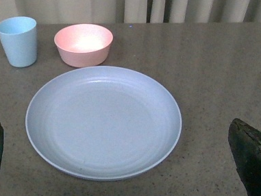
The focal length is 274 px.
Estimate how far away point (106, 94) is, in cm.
45.7
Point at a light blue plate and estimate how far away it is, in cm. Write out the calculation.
Location: (103, 120)
Edge pixels: (25, 123), (181, 123)
Apparent size = 181 - 25 = 156 px
True size ~ 21.5 cm
Distance from the camera = focal length * true size / apparent size = 274 * 21.5 / 156 = 37.8 cm
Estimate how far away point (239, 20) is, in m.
0.703
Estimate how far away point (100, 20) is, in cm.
71.4
